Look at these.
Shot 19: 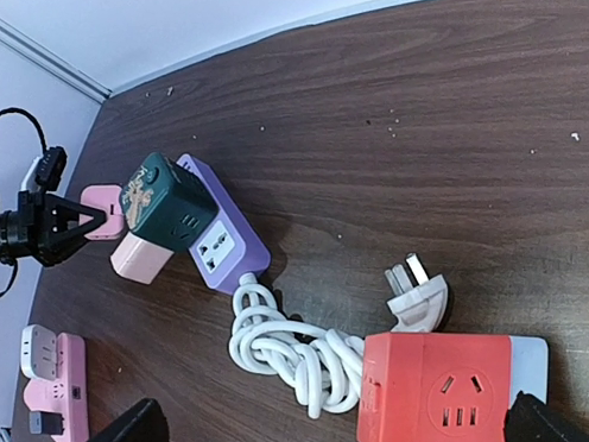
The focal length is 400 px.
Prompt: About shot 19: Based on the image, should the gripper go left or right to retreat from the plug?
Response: left

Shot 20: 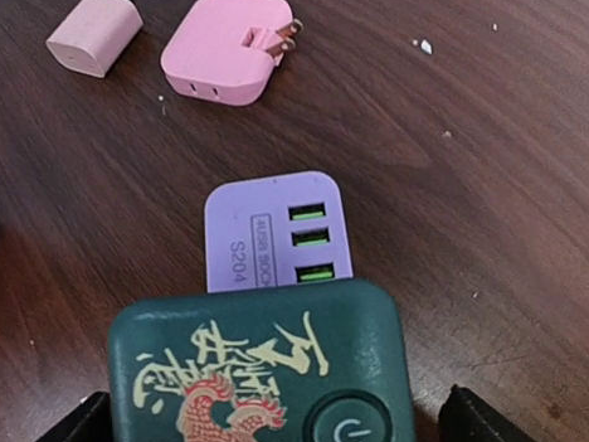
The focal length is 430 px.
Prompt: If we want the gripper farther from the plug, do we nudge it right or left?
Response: right

